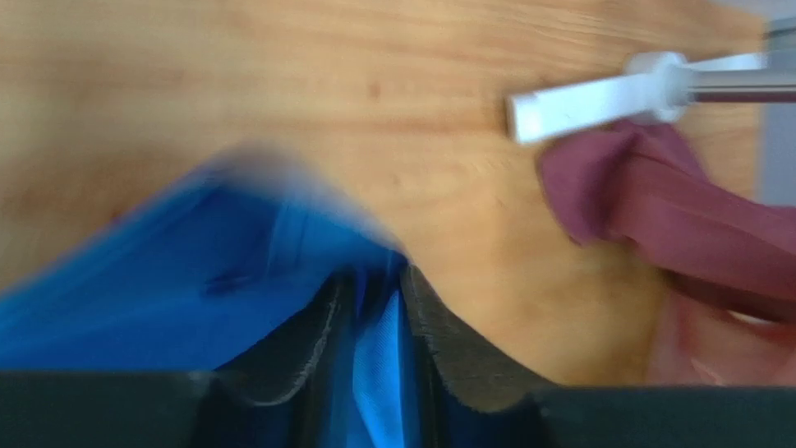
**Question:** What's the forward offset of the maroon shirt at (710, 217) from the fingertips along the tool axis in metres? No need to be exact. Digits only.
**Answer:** 0.11

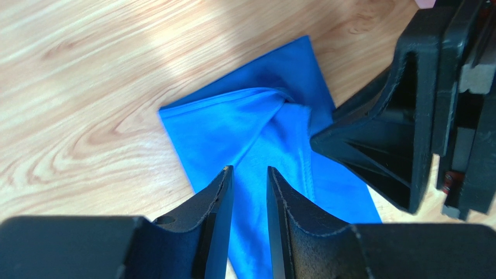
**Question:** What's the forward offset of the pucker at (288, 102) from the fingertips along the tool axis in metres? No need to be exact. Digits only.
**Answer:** 0.08

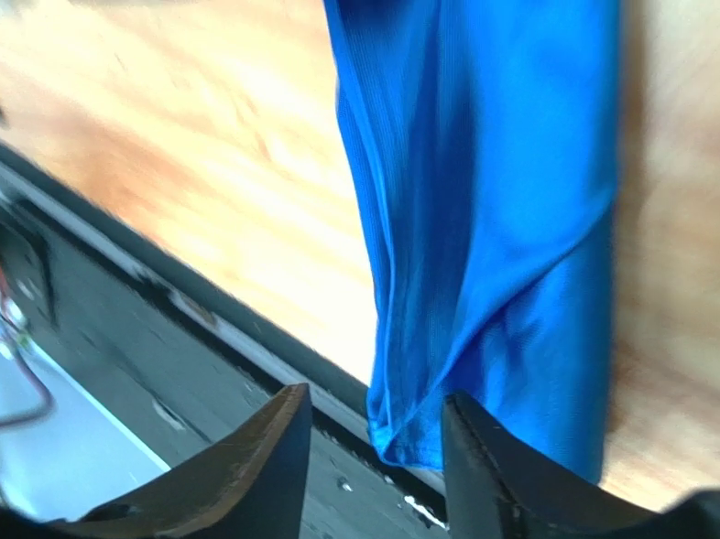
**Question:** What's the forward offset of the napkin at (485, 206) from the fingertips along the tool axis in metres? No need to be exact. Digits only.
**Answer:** 0.05

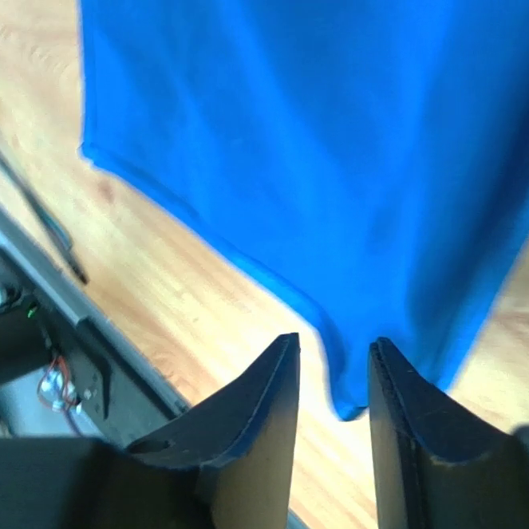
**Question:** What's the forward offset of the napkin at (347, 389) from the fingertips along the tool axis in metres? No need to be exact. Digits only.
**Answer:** 0.03

